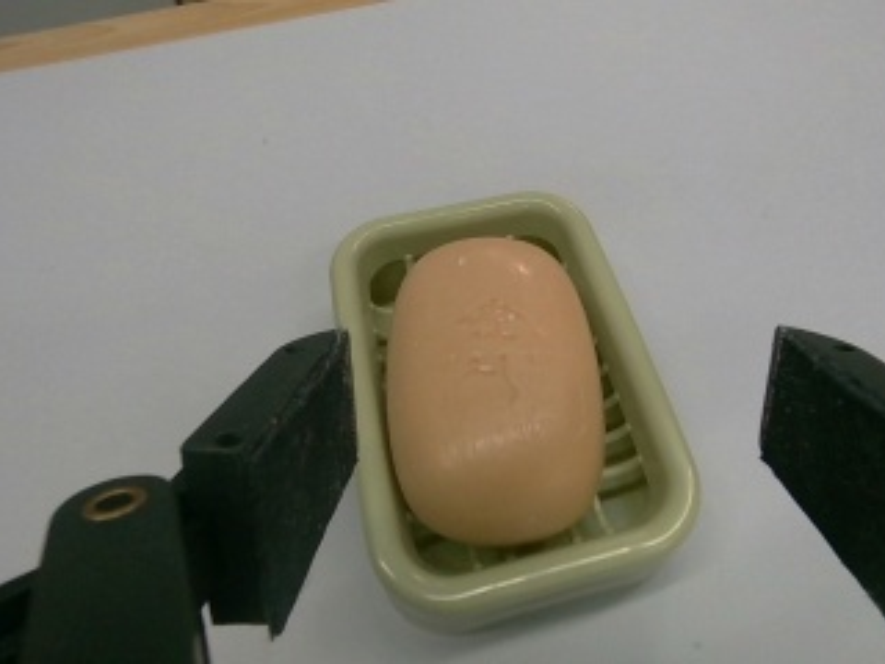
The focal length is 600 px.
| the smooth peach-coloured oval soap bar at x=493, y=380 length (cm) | 8 |
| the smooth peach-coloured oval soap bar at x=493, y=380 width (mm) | 54 |
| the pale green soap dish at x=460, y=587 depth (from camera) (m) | 0.14 |
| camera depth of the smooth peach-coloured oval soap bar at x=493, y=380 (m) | 0.15 |
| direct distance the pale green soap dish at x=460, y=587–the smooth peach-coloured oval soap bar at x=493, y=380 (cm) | 5 |
